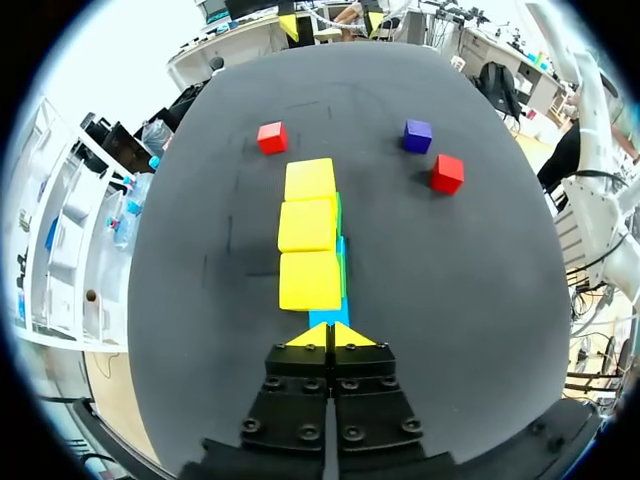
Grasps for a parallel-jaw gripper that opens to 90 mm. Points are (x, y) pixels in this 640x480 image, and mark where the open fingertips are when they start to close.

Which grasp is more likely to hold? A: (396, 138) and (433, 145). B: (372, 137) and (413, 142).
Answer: A

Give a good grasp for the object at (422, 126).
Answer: [[395, 137], [434, 145]]

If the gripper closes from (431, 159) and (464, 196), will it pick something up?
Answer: Yes

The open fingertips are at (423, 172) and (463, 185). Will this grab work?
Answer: Yes

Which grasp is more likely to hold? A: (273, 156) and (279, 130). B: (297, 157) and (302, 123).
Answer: A

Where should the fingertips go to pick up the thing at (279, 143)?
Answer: [[256, 146], [294, 139]]

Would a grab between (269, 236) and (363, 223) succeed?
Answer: Yes

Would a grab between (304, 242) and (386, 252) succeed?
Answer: No

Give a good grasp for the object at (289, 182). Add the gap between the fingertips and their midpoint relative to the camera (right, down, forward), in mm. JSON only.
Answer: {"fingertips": [[265, 240], [368, 230]], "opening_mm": 75, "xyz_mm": [-10, -6, 149]}

